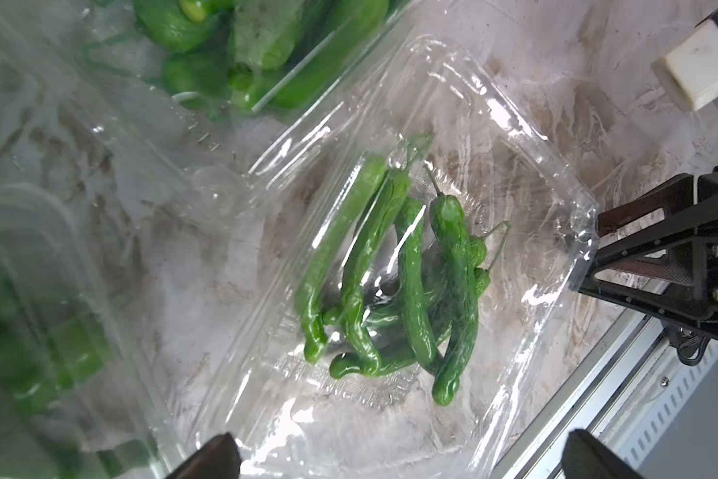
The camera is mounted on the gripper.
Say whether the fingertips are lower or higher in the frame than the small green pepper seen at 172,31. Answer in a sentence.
In the frame, the fingertips appear lower than the small green pepper seen at 172,31.
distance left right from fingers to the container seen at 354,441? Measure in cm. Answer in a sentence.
The off-center distance of the container seen at 354,441 from the gripper centerline is 3.0 centimetres to the left.
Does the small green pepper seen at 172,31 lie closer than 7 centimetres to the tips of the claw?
no
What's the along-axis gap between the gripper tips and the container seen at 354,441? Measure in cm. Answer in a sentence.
Depth-wise, along the approach, the container seen at 354,441 lies in front of the fingers by 7.3 centimetres.
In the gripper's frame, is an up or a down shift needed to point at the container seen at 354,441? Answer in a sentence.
For pointing at the container seen at 354,441, the required vertical shift in the end effector's frame is down.
